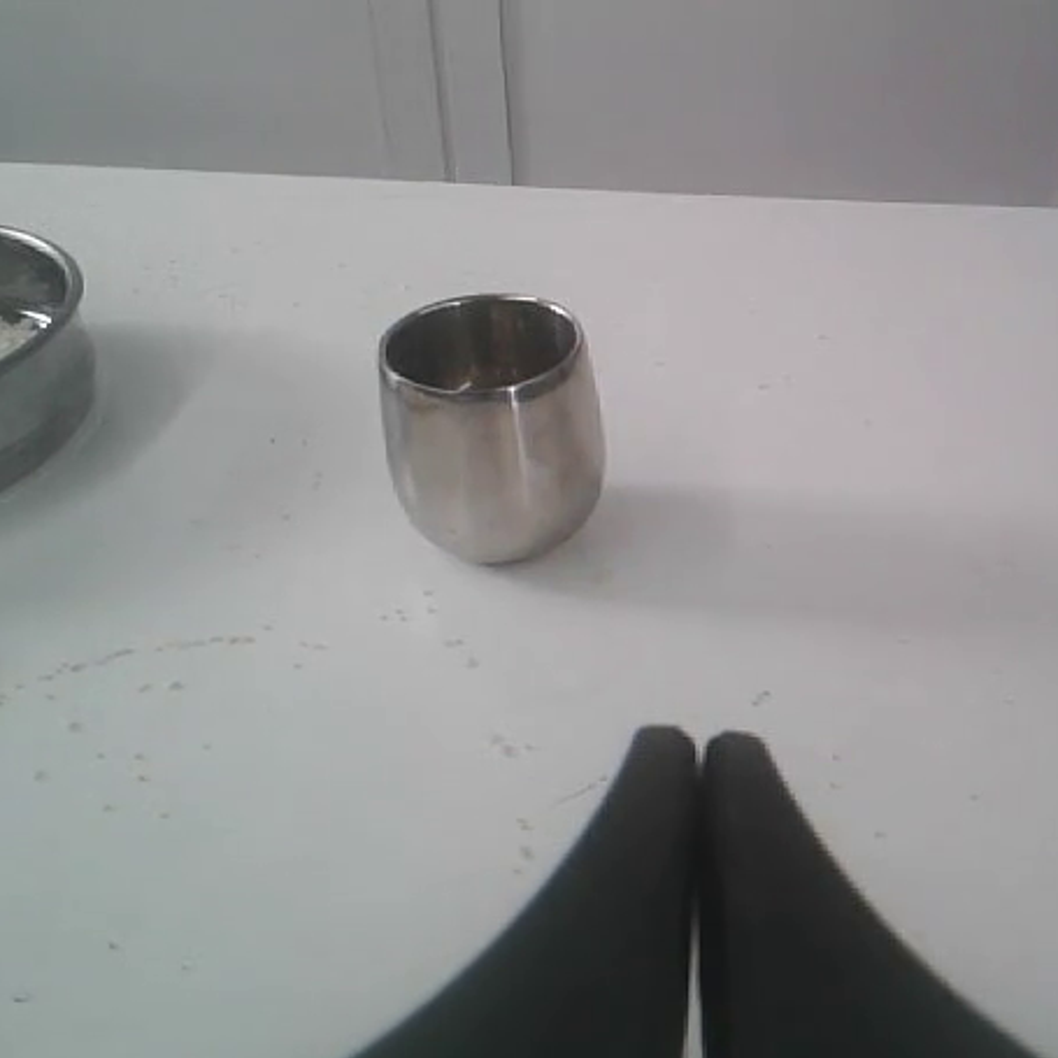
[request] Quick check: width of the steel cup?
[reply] about 0.072 metres
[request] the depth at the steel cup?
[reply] about 0.363 metres
